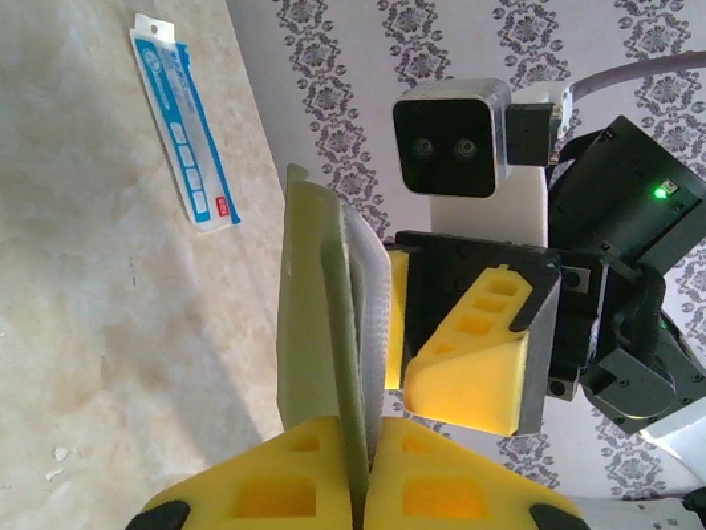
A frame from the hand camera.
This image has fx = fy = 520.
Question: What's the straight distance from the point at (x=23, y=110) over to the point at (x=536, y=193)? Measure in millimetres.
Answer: 285 mm

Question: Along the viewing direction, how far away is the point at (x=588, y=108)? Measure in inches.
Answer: 24.9 in

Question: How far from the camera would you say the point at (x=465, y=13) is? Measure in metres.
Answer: 0.645 m

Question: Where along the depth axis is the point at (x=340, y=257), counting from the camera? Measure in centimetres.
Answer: 7.1 cm

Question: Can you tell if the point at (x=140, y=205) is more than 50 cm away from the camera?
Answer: no

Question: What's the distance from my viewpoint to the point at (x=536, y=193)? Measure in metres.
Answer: 0.207 m

